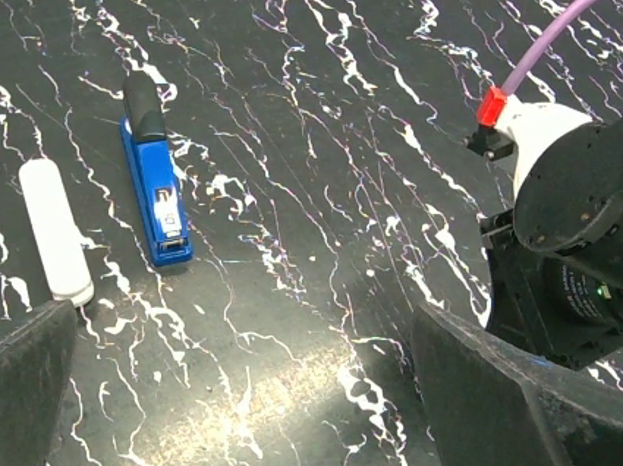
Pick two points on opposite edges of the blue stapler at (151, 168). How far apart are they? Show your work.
Actual span: about 16.4 cm
Opposite edges: (130, 74), (173, 263)
Apparent span = sqrt((173 - 130)^2 + (263 - 74)^2) = 194 px
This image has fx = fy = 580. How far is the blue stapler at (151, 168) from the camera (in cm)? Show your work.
Depth = focal length * actual span / apparent span = 580 * 16.4 / 194 = 49.0 cm
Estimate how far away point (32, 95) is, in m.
0.514
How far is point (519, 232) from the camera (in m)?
0.253
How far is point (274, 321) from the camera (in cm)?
44.1
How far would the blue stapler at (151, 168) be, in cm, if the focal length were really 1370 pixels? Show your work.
Depth = focal length * actual span / apparent span = 1370 * 16.4 / 194 = 115.8 cm
